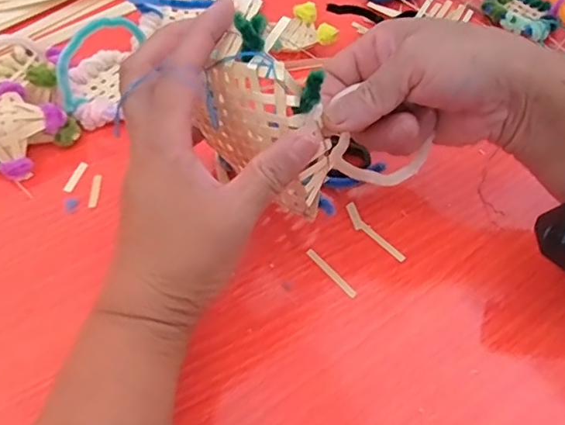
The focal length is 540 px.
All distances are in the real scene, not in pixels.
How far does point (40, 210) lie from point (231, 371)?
0.164 meters

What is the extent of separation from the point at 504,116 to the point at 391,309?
0.415 feet

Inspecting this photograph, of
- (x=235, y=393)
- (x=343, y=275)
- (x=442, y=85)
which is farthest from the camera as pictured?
(x=343, y=275)

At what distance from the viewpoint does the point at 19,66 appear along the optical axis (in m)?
0.431

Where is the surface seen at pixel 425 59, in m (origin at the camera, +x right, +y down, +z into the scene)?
(0.070, -0.075, 0.254)

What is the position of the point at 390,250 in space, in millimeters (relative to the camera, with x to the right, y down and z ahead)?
(68, 24, 334)

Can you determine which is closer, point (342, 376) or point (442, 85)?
point (442, 85)

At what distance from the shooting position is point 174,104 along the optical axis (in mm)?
258

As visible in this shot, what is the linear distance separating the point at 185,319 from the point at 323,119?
0.116m

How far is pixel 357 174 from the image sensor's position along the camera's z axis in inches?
12.59

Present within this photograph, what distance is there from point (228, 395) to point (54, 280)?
12.5 centimetres

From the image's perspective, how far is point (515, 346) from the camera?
0.295m

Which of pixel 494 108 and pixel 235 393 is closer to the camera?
pixel 494 108

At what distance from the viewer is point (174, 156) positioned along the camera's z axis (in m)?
0.255

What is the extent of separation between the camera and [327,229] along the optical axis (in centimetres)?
34.8

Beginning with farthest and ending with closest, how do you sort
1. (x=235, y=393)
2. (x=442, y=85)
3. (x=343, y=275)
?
1. (x=343, y=275)
2. (x=235, y=393)
3. (x=442, y=85)

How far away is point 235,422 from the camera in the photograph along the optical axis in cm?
28.3

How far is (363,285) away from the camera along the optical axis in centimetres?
32.2

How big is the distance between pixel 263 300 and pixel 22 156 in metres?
0.185

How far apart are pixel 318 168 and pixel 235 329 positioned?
10.2 cm

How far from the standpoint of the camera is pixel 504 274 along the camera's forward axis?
0.317m

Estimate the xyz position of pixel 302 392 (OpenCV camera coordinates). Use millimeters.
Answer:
(12, 94, 291)

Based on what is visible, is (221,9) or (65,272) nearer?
(221,9)
